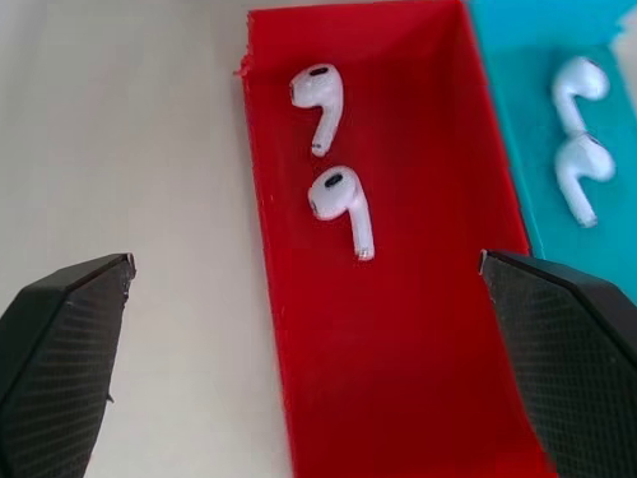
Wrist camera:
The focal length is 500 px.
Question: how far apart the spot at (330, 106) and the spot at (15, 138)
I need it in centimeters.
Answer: 12.3

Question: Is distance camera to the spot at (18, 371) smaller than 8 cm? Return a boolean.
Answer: True

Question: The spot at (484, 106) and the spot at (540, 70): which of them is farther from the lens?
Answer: spot at (540, 70)

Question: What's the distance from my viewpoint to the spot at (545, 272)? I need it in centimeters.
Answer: 8.2

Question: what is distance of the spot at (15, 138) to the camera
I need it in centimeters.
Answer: 18.7

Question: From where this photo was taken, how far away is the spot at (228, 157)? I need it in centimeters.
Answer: 19.4

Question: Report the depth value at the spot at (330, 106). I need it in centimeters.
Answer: 19.0

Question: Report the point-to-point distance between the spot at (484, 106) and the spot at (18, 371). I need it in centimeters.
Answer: 17.1

